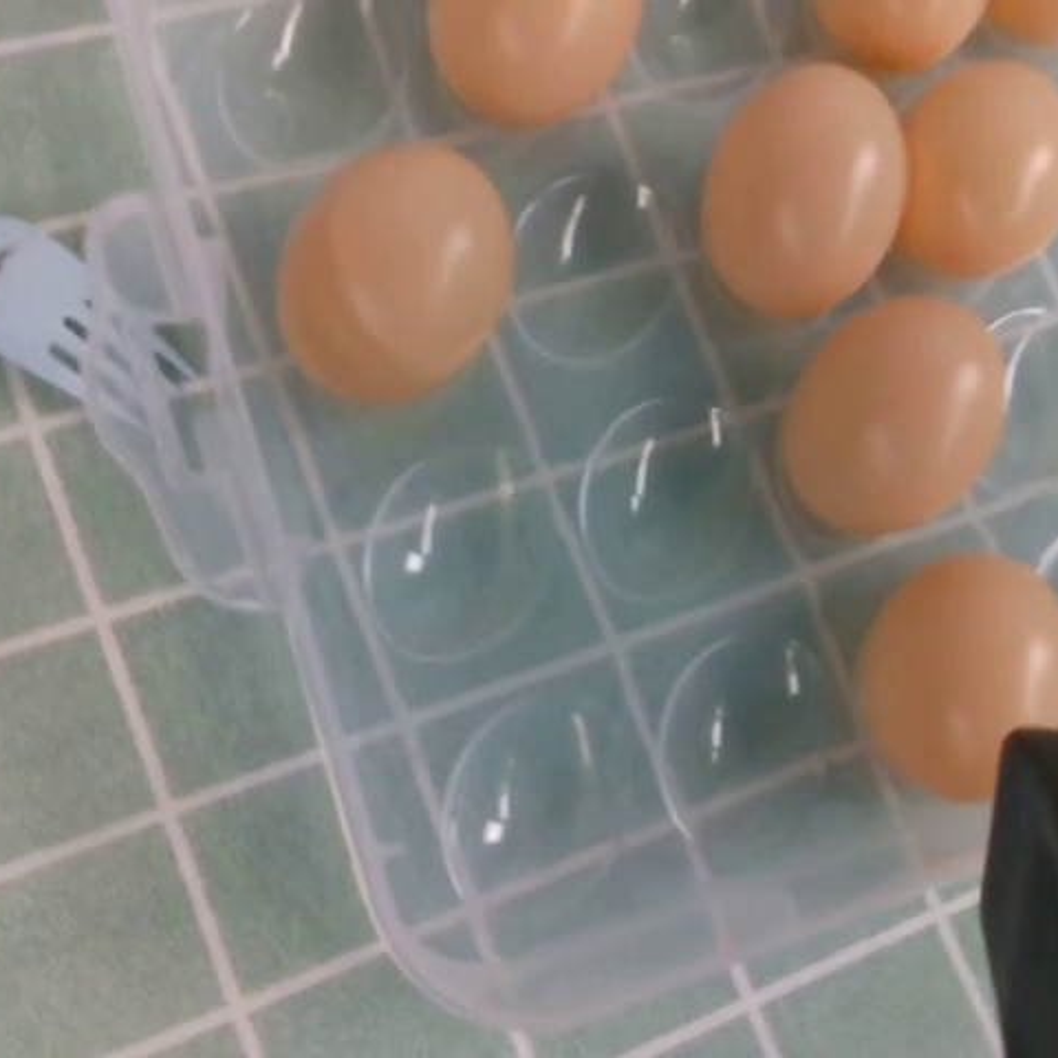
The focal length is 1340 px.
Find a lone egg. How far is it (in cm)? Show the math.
Location: (391, 272)
Edges: (310, 379), (481, 171)
Span in the image = sqrt((481 - 310)^2 + (379 - 171)^2) = 269 px
Actual span ≈ 5.4 cm
Depth = focal length * actual span / span in the image = 1340 * 5.4 / 269 = 26.9 cm
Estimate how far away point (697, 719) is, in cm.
29.2
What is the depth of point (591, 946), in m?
0.277
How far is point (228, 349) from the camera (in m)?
0.286
